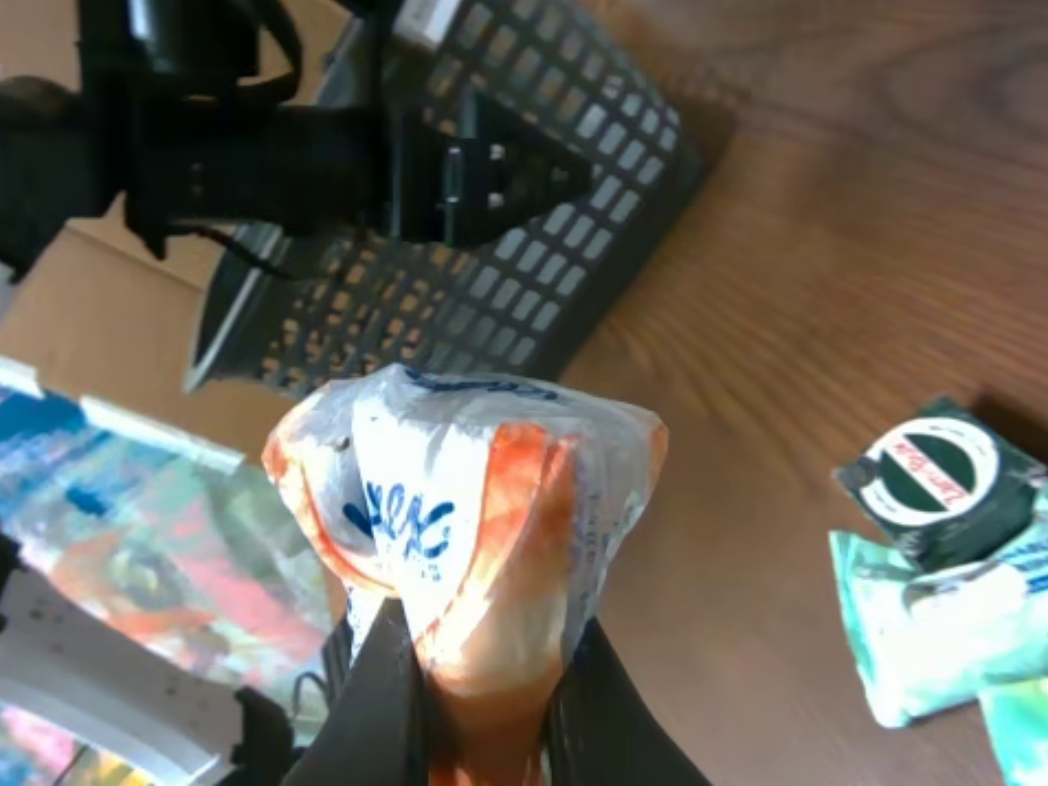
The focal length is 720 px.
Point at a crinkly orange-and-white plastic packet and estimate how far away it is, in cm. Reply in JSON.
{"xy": [466, 481], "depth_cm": 7.4}
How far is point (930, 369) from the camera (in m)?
0.362
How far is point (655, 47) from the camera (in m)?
0.747
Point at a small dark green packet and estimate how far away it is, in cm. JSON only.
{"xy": [941, 481], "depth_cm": 30.6}
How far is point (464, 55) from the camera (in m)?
0.469
